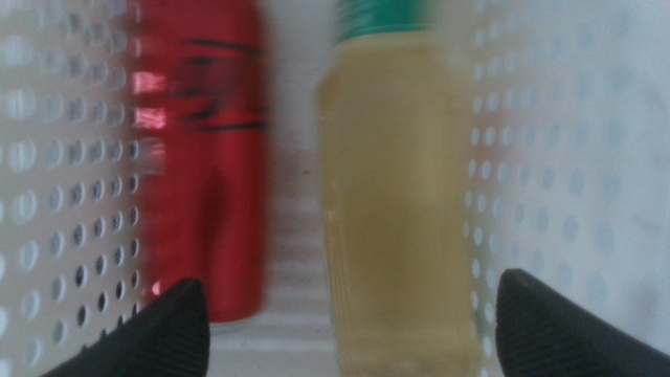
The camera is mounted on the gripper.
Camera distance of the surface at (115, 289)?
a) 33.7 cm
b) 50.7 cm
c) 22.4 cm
c

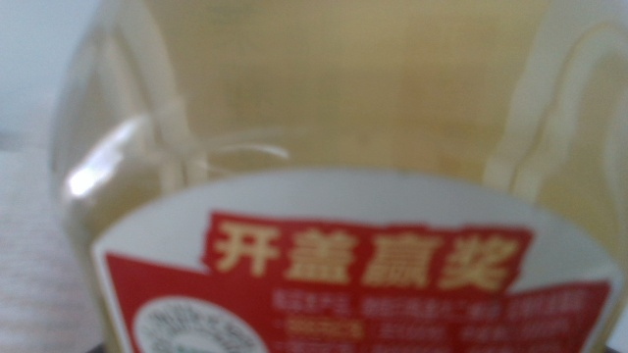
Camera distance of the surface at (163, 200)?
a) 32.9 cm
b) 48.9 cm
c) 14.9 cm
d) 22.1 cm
d

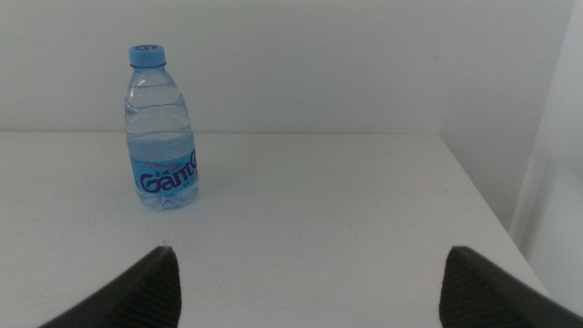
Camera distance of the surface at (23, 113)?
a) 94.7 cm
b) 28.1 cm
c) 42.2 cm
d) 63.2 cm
d

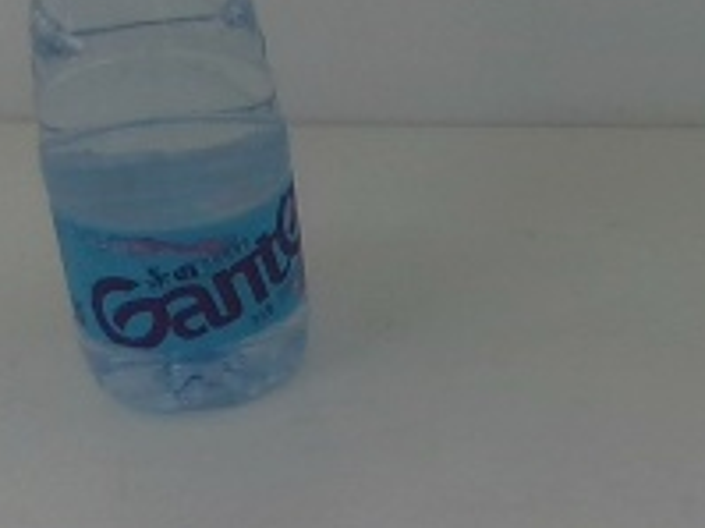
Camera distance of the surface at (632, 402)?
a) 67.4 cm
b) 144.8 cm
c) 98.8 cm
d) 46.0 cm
d

